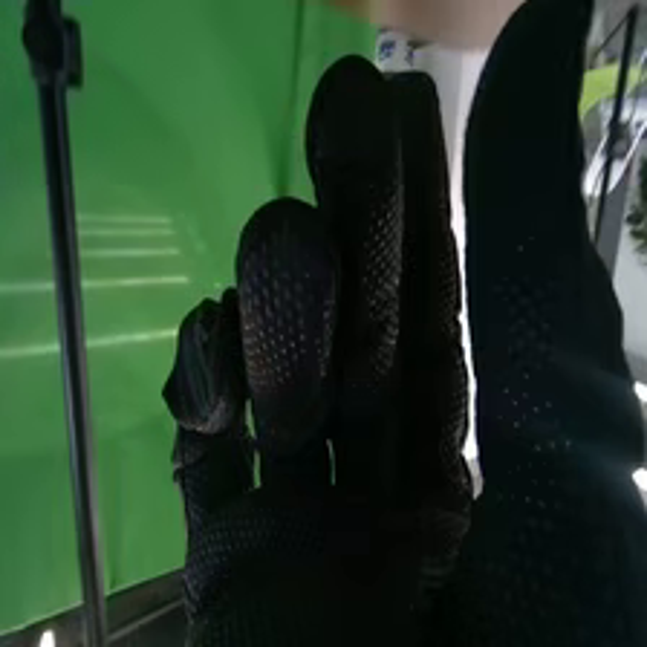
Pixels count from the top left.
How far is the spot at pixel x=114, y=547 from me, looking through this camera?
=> roughly 119.8 cm
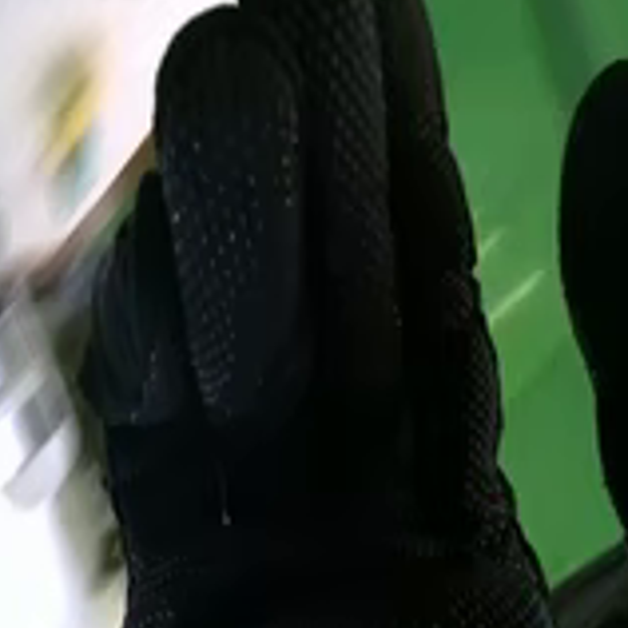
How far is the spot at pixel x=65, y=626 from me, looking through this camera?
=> roughly 269.8 cm
